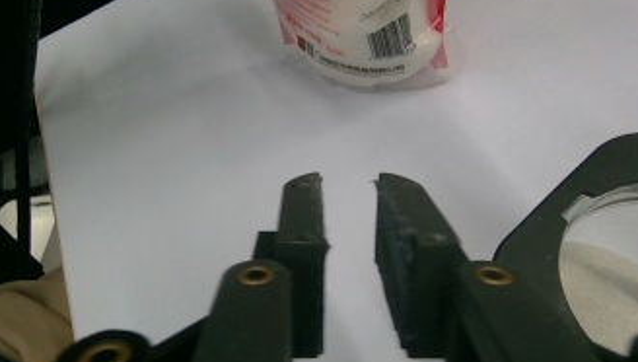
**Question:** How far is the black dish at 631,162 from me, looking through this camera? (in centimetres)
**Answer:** 11.6 centimetres

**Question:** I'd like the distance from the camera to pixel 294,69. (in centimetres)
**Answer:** 29.3 centimetres

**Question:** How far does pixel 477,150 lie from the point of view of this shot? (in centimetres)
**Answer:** 22.5 centimetres

